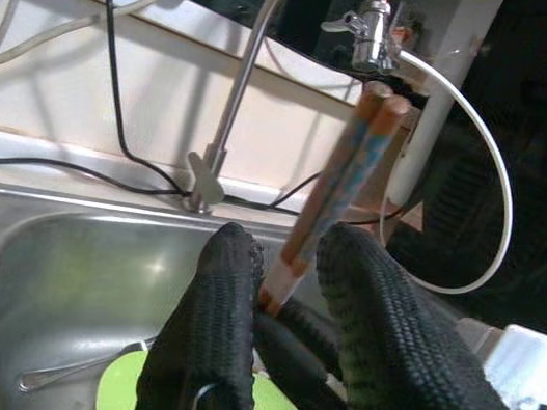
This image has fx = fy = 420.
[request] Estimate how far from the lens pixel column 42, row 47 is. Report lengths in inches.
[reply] 17.5 in
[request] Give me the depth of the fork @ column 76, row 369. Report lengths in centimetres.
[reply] 44.4 cm
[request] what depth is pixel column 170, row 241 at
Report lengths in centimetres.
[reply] 49.7 cm
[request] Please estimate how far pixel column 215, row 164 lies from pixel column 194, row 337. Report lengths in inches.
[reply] 18.9 in
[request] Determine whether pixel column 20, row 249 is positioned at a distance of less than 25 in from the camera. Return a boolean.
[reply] True
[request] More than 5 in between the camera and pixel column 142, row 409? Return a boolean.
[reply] False
